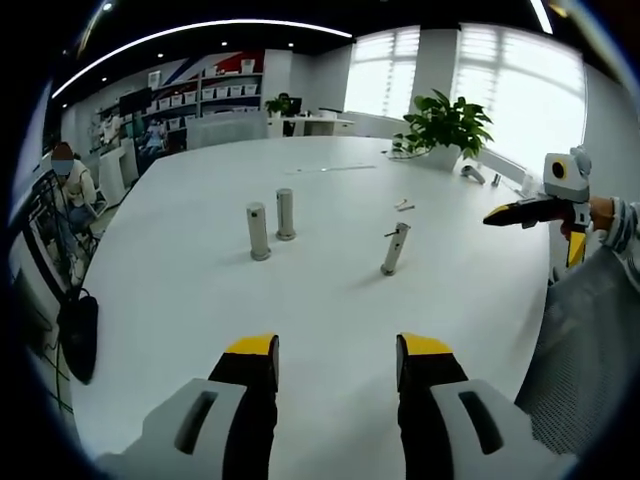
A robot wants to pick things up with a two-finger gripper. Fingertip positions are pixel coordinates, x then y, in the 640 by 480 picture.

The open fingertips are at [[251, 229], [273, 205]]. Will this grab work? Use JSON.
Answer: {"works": false, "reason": "finger_hits_object"}

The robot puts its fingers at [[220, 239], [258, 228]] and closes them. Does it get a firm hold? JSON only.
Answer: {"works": false, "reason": "finger_hits_object"}

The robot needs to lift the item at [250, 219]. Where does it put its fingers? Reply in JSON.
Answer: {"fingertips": [[241, 228], [274, 233]]}

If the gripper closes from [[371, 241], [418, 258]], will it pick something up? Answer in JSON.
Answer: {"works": true}

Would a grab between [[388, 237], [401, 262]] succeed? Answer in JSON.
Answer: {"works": true}

